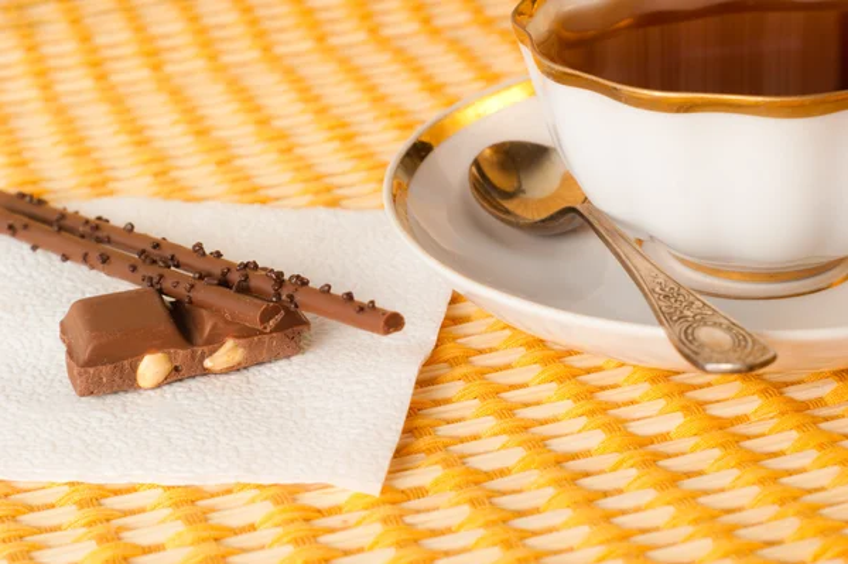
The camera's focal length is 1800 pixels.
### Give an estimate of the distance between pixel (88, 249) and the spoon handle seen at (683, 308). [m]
0.204 metres

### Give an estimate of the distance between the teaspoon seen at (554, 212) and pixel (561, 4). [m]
0.064 metres

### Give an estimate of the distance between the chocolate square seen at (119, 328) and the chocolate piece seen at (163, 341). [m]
0.013 metres

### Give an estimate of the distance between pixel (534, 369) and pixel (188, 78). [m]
0.253 metres

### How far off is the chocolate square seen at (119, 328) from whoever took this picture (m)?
0.515 metres

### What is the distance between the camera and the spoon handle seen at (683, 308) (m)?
0.473 metres

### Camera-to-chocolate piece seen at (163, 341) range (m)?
0.515 metres

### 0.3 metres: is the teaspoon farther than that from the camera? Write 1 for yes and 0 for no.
1

